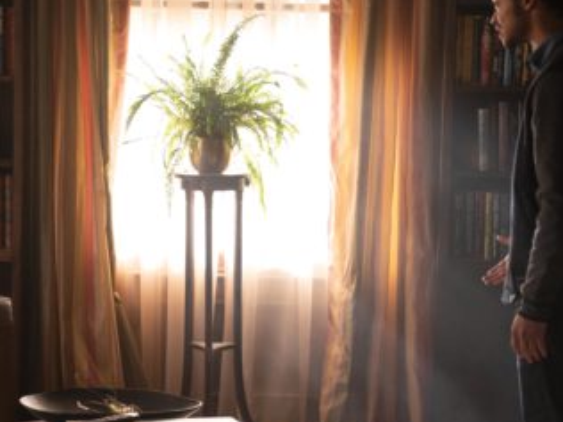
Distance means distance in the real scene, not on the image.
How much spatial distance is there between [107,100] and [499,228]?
137 centimetres

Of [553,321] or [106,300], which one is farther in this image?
[106,300]

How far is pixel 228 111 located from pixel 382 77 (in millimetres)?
560

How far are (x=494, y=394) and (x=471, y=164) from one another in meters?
0.78

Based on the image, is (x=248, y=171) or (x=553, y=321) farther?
(x=248, y=171)

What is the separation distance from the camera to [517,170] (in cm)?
315

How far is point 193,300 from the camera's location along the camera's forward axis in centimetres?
488

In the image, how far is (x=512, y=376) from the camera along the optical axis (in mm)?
4901

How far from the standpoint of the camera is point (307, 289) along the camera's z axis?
198 inches

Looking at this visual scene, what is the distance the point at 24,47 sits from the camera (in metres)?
4.84

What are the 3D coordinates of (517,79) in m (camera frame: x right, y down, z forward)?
(0.77, -0.43, 4.77)

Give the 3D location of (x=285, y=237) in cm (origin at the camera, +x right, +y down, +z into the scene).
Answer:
(2, 9, 503)

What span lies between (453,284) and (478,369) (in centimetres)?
30

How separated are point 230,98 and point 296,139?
40 cm

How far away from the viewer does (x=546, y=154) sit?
3009 mm

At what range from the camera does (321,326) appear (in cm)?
509

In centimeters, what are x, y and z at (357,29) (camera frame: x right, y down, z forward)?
(25, -60, 487)

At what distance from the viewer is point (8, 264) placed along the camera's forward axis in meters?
5.28

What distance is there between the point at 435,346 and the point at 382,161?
649 millimetres

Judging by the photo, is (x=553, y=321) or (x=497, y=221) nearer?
(x=553, y=321)

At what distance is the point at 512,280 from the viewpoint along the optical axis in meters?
3.18
